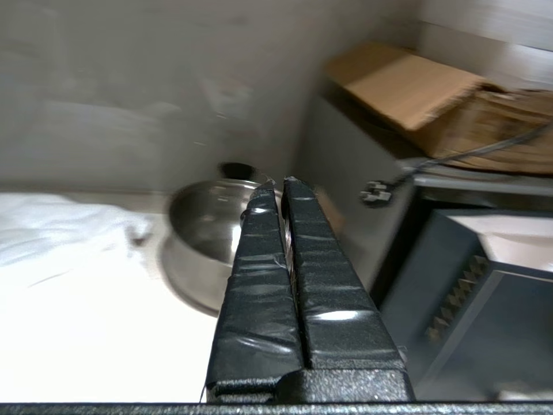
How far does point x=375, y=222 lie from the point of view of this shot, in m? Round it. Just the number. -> 0.52
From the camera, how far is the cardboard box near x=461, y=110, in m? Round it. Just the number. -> 0.45
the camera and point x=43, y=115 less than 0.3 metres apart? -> nope
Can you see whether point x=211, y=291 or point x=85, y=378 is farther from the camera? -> point x=211, y=291
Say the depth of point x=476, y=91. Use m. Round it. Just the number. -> 0.44
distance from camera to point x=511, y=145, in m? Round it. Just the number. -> 0.47
